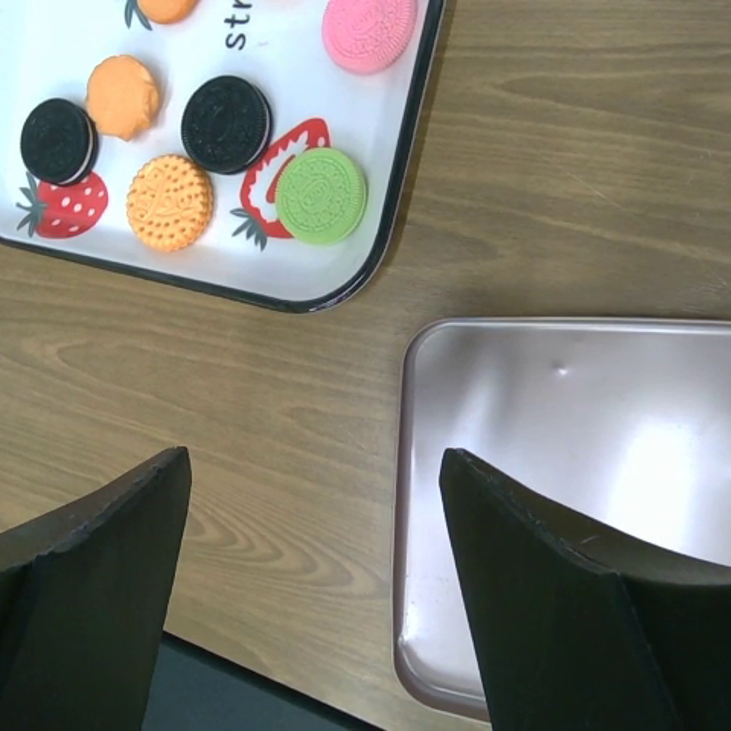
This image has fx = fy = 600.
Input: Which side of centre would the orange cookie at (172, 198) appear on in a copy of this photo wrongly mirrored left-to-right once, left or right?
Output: right
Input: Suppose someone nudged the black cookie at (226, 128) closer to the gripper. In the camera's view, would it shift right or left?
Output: right
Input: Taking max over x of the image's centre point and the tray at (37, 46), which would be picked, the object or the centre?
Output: the centre
